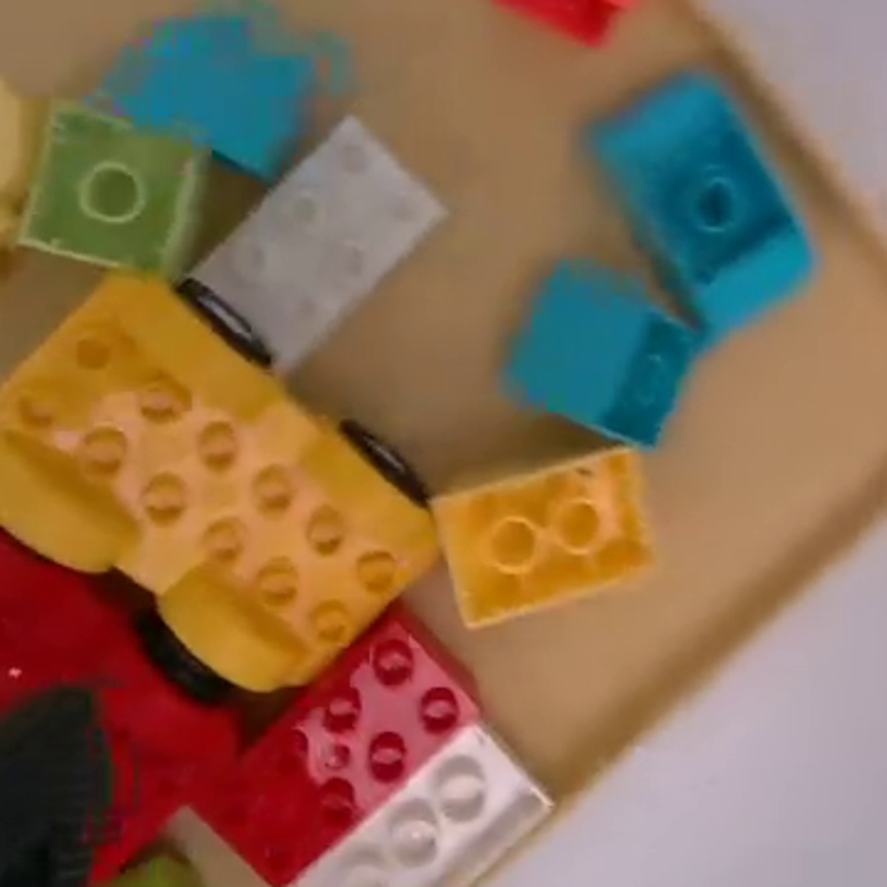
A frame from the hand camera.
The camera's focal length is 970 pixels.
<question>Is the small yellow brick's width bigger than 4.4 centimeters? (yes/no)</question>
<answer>no</answer>
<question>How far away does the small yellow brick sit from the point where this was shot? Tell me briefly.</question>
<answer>23.0 centimeters, roughly.</answer>
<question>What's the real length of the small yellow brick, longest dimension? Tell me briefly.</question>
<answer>It measures roughly 4.8 centimeters.</answer>
